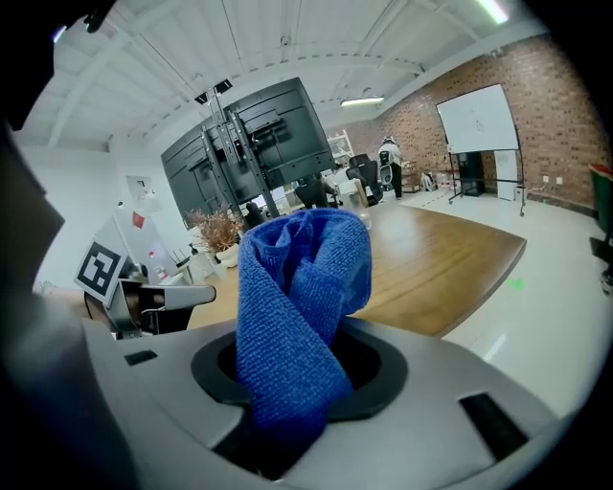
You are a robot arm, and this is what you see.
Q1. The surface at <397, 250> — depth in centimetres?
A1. 28.0 cm.

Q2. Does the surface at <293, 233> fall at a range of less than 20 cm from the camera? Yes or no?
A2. Yes.

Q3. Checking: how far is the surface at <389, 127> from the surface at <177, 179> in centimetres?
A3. 475.8 cm.

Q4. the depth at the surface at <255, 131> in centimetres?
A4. 66.6 cm.

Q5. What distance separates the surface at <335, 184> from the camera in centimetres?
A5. 241.6 cm.

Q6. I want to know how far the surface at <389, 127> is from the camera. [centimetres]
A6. 298.9 cm.

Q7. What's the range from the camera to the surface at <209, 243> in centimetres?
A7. 52.1 cm.

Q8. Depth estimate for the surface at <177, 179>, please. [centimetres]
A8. 82.6 cm.

